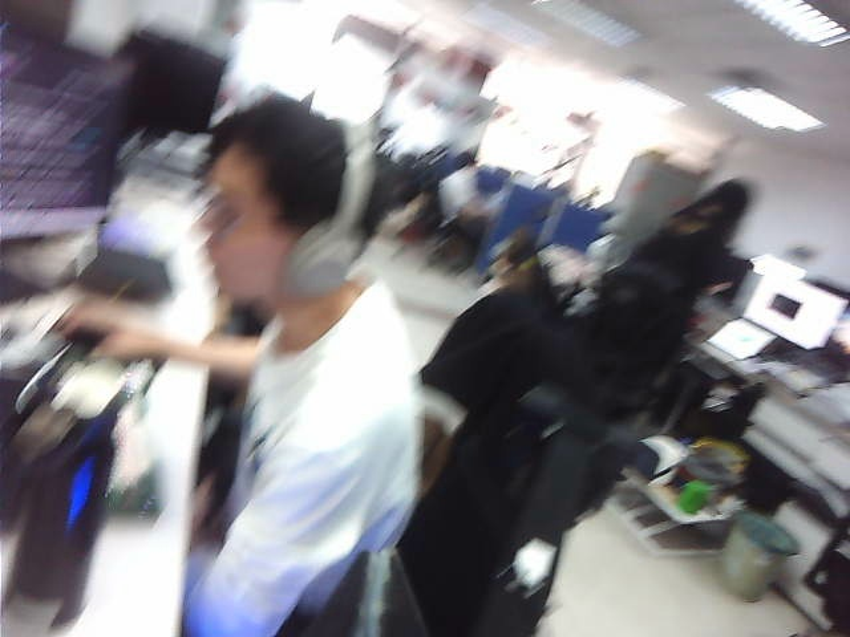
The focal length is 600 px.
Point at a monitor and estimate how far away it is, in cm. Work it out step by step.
Pixel: (63, 93)
Edge pixels: (64, 45), (64, 231)
Span in pixels = 231 - 45 = 186 px
Actual span: about 38.3 cm
Distance = focal length * actual span / span in pixels = 600 * 38.3 / 186 = 123.5 cm
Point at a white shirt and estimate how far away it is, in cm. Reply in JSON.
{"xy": [326, 485], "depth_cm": 74.8}
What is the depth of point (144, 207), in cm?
212.0
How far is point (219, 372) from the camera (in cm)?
117.4
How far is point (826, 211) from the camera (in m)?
6.228
